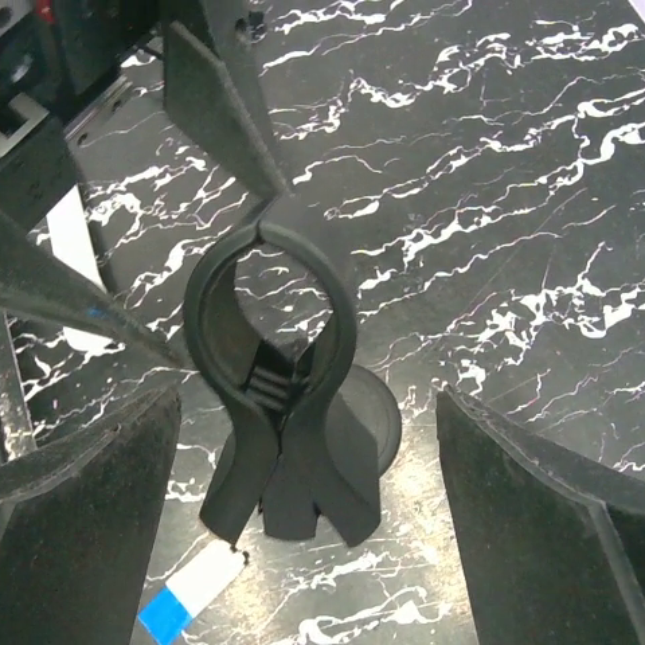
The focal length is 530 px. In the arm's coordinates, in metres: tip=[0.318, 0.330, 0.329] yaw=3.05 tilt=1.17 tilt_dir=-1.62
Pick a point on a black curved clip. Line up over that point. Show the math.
Black curved clip: at (297, 462)
Going straight down, the gripper lands at: (305, 397)
Gap right in the picture ≈ -0.001 m
Gap up in the picture ≈ -0.017 m
Picture right, in the arm's axes = (cos(yaw), sin(yaw)) = (cos(3.05), sin(3.05)) = (-0.996, 0.091)
Picture up, in the arm's axes = (-sin(yaw), cos(yaw)) = (-0.091, -0.996)
Move = gap right * picture right + gap up * picture up = -0.001 * (-0.996, 0.091) + (-0.017) * (-0.091, -0.996) = (0.003, 0.017) m
New position = tip + move = (0.318, 0.330) + (0.003, 0.017) = (0.321, 0.347) m
Length of the move = sqrt(0.003^2 + 0.017^2) = 0.017 m
Already lined up (within 0.02 m)? 0.017 < 0.02, so yes
